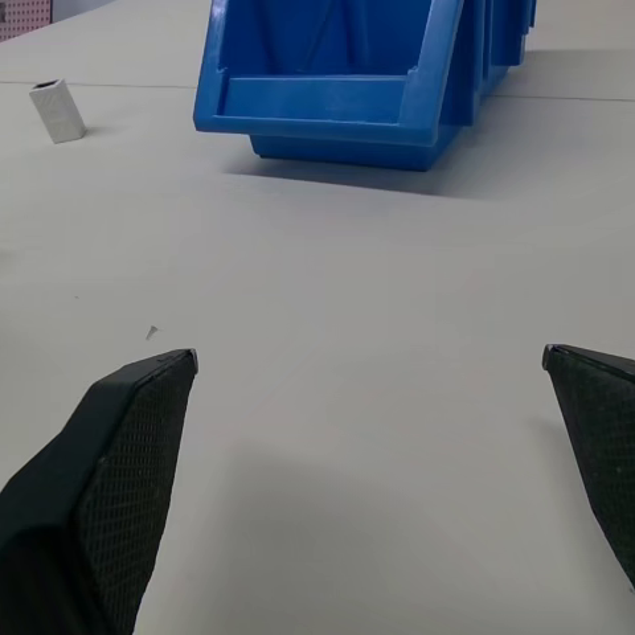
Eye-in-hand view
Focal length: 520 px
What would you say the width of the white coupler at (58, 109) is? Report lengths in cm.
Something like 2.3 centimeters.

